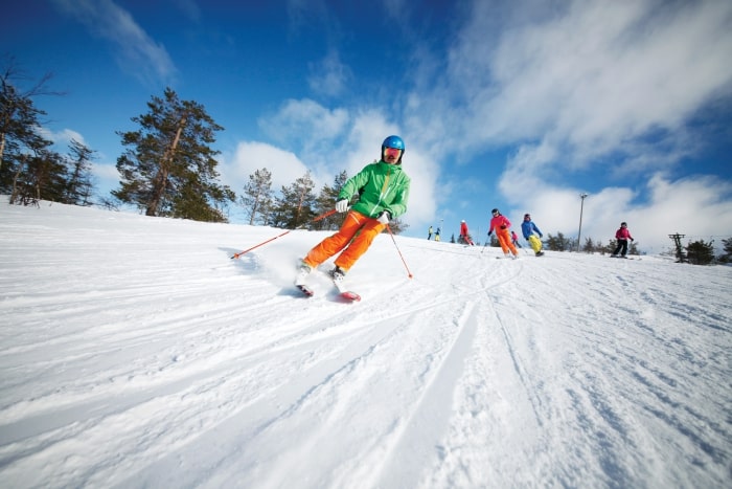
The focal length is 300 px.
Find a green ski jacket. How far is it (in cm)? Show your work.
Location: (379, 190)
Endpoints: (338, 194), (408, 187)
Size in the image = sqrt((408 - 338)^2 + (194 - 187)^2) = 70 px
Physical size: about 71.4 cm
Distance = focal length * physical size / size in the image = 300 * 71.4 / 70 = 306.0 cm
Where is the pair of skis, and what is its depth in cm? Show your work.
Location: (340, 291)
Endpoints: (296, 286), (360, 295)
Size in the image = sqrt((360 - 296)^2 + (295 - 286)^2) = 65 px
Physical size: about 51.9 cm
Distance = focal length * physical size / size in the image = 300 * 51.9 / 65 = 239.5 cm
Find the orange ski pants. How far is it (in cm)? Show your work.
Location: (346, 241)
Endpoints: (310, 265), (378, 221)
Size in the image = sqrt((378 - 310)^2 + (265 - 221)^2) = 81 px
Physical size: about 76.1 cm
Distance = focal length * physical size / size in the image = 300 * 76.1 / 81 = 281.9 cm
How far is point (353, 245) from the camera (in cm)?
280.8
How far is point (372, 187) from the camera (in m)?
3.028
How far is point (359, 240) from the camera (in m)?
2.819
